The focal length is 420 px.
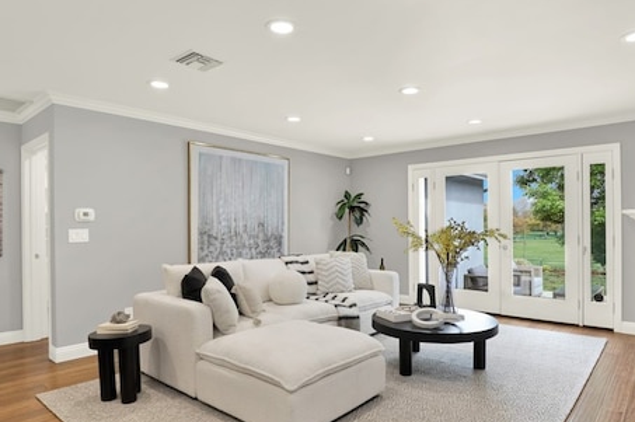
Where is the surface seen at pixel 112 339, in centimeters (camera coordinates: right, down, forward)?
(-137, 87, 286)

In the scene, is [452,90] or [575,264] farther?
[575,264]

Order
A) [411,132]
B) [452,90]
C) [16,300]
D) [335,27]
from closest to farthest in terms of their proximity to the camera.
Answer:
1. [335,27]
2. [452,90]
3. [16,300]
4. [411,132]

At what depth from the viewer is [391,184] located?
667 cm

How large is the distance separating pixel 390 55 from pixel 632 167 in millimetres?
3441

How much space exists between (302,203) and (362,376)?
3841 mm

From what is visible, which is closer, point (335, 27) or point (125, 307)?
point (335, 27)

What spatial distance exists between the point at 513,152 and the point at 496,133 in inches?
12.8

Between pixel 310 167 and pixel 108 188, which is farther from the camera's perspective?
pixel 310 167

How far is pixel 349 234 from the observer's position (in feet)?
23.1

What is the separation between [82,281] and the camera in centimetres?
407

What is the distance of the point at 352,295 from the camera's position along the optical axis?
176 inches

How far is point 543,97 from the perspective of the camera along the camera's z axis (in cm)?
397

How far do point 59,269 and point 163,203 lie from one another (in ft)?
3.93

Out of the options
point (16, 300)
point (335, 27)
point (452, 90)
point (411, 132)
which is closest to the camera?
point (335, 27)

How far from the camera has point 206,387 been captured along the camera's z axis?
2.80 m

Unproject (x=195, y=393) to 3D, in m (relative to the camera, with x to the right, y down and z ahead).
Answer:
(-0.84, 1.27, 2.92)

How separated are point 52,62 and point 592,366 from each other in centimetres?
497

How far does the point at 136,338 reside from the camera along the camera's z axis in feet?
9.61

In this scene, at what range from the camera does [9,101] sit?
4.39 m

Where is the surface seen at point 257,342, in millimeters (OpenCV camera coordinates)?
(-379, 842, 2670)

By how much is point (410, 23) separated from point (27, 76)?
307 cm

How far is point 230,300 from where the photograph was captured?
126 inches
